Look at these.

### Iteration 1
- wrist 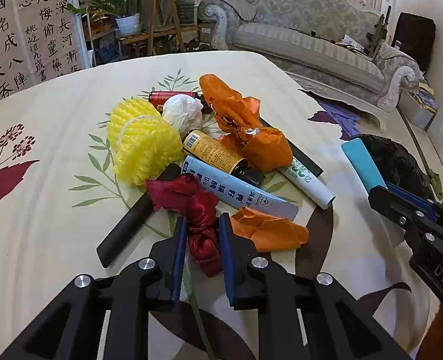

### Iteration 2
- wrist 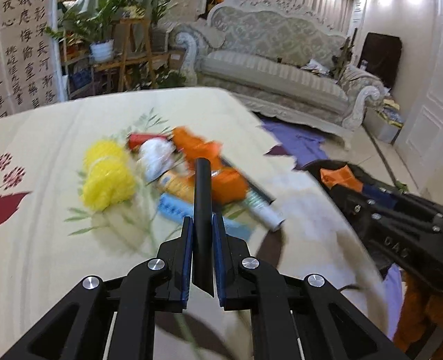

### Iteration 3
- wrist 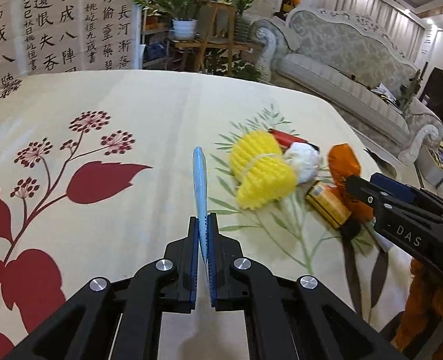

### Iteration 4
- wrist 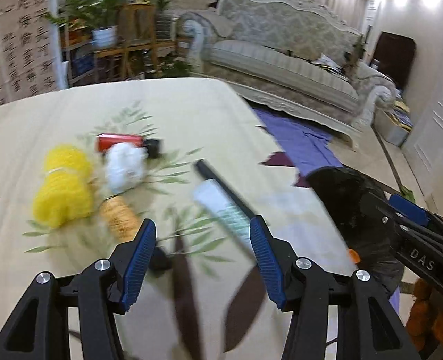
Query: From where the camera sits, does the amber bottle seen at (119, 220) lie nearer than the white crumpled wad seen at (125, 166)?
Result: yes
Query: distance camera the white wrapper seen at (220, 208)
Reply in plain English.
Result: It's 18.0 centimeters away.
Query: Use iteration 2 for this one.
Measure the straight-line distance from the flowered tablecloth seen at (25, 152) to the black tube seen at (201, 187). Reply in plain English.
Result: 29.5 centimeters
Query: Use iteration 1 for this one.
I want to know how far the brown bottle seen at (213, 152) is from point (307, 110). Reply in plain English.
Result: About 16.1 centimeters apart.
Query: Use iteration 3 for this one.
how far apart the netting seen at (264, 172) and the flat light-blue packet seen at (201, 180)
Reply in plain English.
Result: Roughly 6.0 centimeters in a straight line.
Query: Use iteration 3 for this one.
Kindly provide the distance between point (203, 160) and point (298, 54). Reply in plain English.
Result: Just about 180.2 centimeters.
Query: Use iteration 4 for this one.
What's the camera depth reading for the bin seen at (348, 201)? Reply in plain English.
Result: I'd say 40.5 centimeters.
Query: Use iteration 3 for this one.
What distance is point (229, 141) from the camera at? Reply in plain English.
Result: 25.3 centimeters.
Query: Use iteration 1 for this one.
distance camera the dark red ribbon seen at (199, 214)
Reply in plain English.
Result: Somewhere near 12.0 centimeters.
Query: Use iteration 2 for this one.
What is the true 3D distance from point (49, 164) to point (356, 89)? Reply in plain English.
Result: About 189.8 centimeters apart.
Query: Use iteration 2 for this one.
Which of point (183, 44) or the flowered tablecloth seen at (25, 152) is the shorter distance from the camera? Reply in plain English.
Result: the flowered tablecloth seen at (25, 152)
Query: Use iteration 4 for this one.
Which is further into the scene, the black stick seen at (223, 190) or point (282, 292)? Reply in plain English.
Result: The black stick seen at (223, 190) is farther.
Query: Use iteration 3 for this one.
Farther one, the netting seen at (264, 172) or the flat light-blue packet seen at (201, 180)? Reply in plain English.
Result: The netting is deeper.
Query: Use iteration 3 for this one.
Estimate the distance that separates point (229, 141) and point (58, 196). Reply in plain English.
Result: Roughly 19.8 centimeters in a straight line.
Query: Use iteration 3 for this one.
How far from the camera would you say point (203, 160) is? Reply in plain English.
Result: Estimated at 14.1 centimeters.
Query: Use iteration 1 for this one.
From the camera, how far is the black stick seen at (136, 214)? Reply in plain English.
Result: Around 13.3 centimeters.
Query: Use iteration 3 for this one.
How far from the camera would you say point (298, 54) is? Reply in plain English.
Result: Roughly 146.8 centimeters from the viewpoint.
